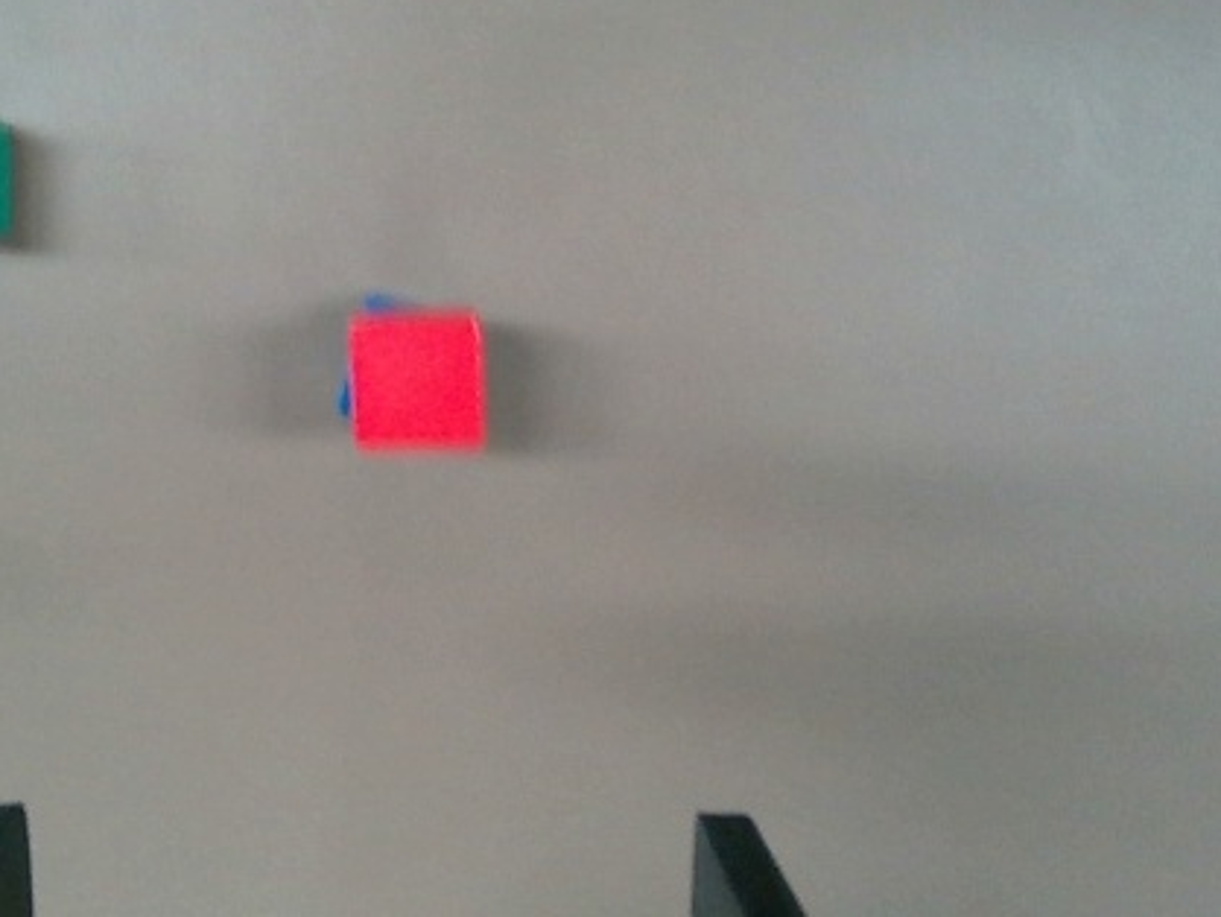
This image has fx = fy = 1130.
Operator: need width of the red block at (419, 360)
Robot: 0.050 meters
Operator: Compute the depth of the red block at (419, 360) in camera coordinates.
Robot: 0.429 meters
